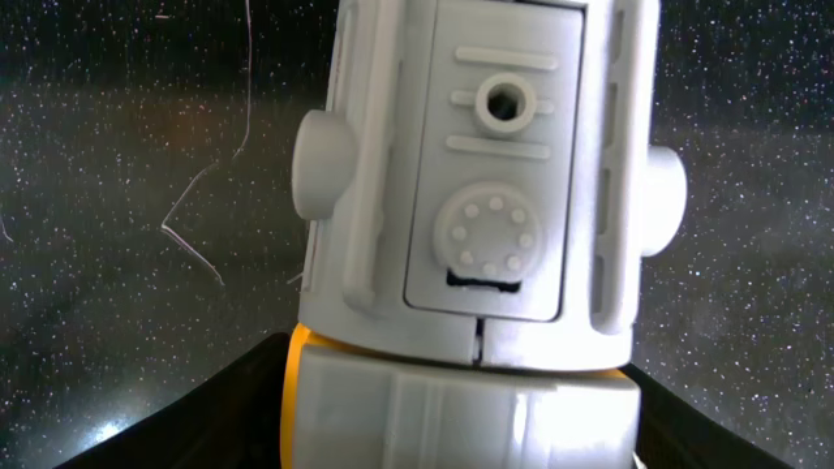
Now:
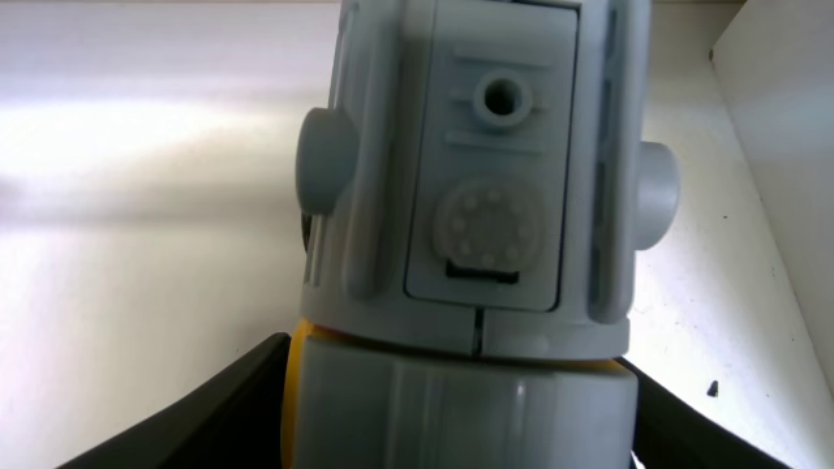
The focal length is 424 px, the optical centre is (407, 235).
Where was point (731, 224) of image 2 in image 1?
out of view
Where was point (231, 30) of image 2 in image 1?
out of view
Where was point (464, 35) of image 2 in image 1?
moved
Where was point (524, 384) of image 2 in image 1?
moved
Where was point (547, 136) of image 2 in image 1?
moved
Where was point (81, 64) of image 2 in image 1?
out of view
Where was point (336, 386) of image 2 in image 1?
moved
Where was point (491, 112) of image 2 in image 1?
moved
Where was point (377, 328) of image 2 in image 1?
moved
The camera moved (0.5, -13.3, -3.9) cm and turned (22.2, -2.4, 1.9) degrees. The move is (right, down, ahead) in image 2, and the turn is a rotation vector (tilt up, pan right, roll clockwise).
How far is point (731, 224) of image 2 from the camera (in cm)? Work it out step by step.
Match in image 1: out of view, so can't triangulate
Depth by eye: about 12.1 cm
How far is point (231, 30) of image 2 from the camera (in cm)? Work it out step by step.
Match in image 1: out of view, so can't triangulate
Depth by eye: about 16.0 cm
